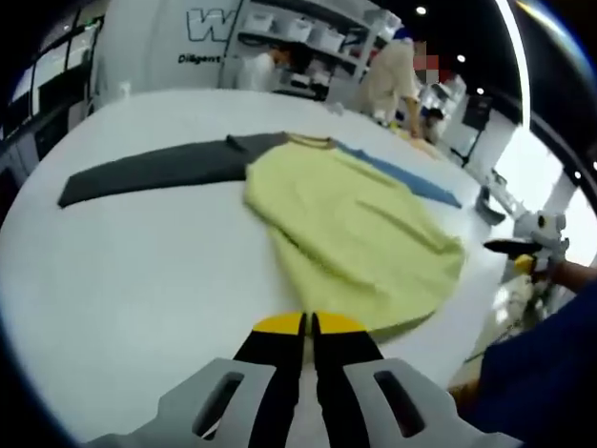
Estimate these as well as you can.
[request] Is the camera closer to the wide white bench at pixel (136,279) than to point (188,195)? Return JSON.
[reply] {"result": true}
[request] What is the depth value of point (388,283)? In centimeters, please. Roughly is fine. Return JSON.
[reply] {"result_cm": 20}
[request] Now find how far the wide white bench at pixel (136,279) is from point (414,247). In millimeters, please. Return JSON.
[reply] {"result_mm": 341}
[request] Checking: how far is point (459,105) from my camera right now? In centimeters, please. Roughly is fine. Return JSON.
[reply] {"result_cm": 294}
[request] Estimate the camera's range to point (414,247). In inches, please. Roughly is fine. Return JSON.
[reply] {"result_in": 10}
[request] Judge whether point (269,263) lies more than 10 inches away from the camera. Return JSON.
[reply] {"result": false}
